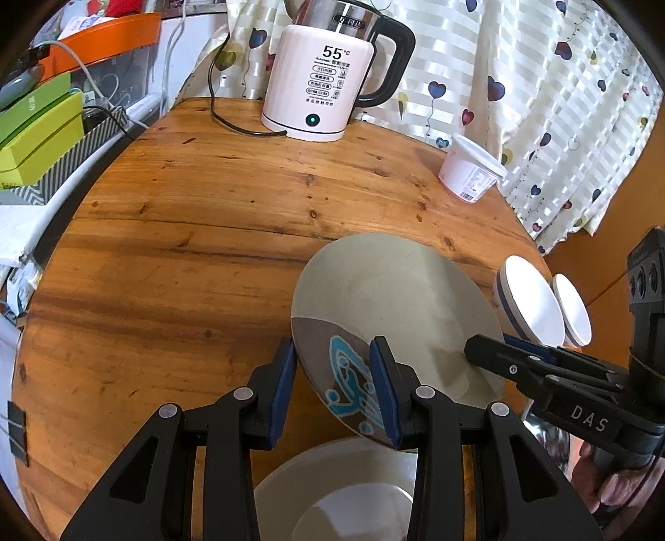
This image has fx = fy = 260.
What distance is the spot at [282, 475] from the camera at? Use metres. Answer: 0.10 m.
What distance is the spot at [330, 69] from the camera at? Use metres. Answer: 0.26 m.
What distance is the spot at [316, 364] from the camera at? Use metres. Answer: 0.11 m.
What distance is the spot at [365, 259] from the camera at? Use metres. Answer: 0.17 m.
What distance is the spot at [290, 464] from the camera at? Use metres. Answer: 0.10 m.
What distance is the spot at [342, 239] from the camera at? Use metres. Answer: 0.16 m.
